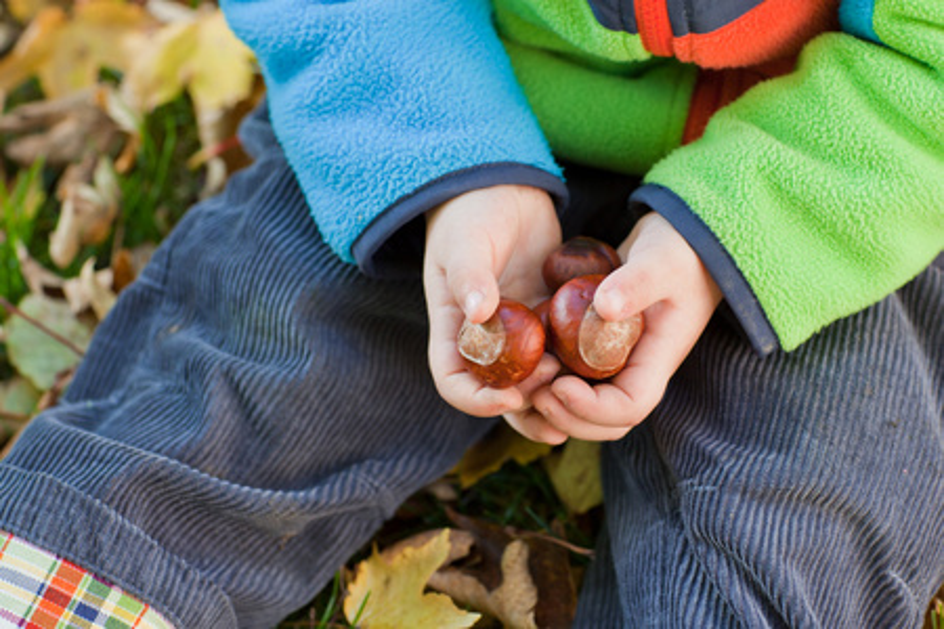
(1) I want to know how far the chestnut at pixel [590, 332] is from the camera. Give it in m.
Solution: approximately 0.520 meters
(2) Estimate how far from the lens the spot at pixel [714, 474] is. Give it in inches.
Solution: approximately 22.3 inches
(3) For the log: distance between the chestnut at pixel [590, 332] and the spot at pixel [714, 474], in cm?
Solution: approximately 9.0 centimeters
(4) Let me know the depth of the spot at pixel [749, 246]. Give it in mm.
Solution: approximately 558 millimeters
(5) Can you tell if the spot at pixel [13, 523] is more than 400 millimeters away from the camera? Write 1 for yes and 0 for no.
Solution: 1
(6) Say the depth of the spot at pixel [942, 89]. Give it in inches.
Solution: approximately 21.8 inches
